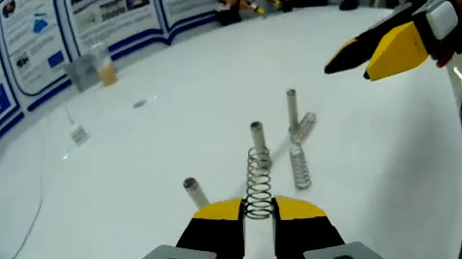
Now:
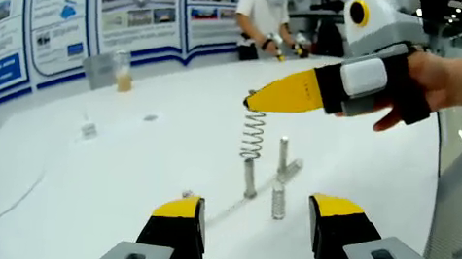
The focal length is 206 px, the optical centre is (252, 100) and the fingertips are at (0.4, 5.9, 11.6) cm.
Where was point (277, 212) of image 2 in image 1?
[301, 180]
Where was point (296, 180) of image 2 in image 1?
[312, 138]
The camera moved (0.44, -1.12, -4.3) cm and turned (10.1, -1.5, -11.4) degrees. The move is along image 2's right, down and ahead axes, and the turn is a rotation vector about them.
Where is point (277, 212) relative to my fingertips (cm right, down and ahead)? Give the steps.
In image 1: (301, 180)
Lens distortion: too large to triangulate
Depth by eye ≈ 21.7 cm
Right of the camera ≈ 3.0 cm
Down from the camera ≈ 13.3 cm
Offset = (right, down, depth) − fingertips = (3.0, 13.3, 21.7) − (0.4, 5.9, 11.6) = (2.6, 7.4, 10.1) cm
Between the fingers? no
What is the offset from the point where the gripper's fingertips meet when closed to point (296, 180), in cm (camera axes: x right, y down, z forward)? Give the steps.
In image 1: (312, 138)
Lens distortion: small
With the camera's turn undone = (312, 138) rotated by (-10.1, 1.5, 11.4) degrees = (308, 190)
Parallax in x = 308 − 296 = 12 px
Pixels from centre = 308 − 252 = 56 px
Depth = (focal length × move right − pixels from centre × move ahead) ÷ parallax = (206 × 0.44 − 56 × (-4.3)) ÷ 12 = (90.64 − (-240.8)) ÷ 12 = 331.44 ÷ 12 = 27.6 cm
Right of the camera ≈ 6.3 cm
Down from the camera ≈ 11.6 cm
Offset = (right, down, depth) − fingertips = (6.3, 11.6, 27.6) − (0.4, 5.9, 11.6) = (5.9, 5.7, 16.0) cm
Between the fingers? no
